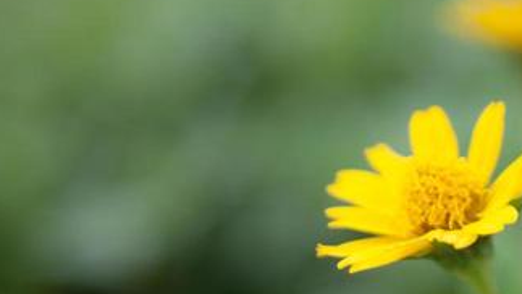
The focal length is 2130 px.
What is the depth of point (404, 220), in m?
0.212
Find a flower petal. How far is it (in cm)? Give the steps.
Position in the image: (375, 252)
Opposite edges: (319, 254), (430, 246)
Apparent size = √((430 - 319)² + (254 - 246)²) = 111 px
True size ≈ 1.1 cm
Depth = focal length · true size / apparent size = 2130 · 1.1 / 111 = 21.1 cm
